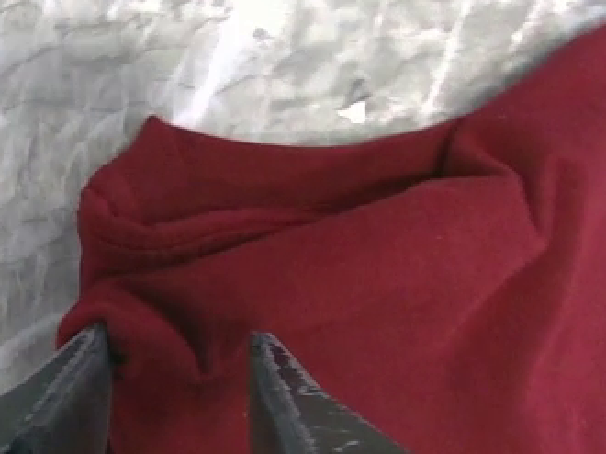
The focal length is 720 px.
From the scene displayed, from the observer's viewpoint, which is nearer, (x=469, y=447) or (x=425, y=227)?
(x=425, y=227)

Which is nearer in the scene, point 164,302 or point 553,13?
point 164,302

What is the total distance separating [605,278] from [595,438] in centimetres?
5.8

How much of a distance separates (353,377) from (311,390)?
97mm

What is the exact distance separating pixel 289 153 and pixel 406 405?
0.271 ft

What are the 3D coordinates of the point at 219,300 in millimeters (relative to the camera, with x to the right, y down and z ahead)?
(-20, 18, 174)

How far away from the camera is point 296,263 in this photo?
0.598 feet

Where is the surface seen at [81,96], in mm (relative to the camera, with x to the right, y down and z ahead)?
(-51, -30, 162)

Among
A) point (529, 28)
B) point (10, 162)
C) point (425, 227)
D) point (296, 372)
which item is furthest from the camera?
point (529, 28)

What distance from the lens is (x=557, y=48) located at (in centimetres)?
25.0

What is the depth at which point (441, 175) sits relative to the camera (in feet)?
0.709

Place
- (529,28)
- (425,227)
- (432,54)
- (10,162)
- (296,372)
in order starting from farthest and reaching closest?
(529,28) → (432,54) → (425,227) → (10,162) → (296,372)

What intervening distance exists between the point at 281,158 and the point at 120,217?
0.154 feet

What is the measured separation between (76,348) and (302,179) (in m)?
0.086

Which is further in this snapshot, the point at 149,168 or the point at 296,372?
the point at 149,168

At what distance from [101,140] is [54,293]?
0.038 meters

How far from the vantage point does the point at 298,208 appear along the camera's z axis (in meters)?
0.192

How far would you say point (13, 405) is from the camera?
9.4 cm

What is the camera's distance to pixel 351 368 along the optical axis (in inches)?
7.94

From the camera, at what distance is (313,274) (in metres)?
0.184

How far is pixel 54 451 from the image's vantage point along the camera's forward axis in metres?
0.093

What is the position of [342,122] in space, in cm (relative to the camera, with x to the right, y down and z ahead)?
(1.0, -2.9, 20.6)

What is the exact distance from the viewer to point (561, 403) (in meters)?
0.245
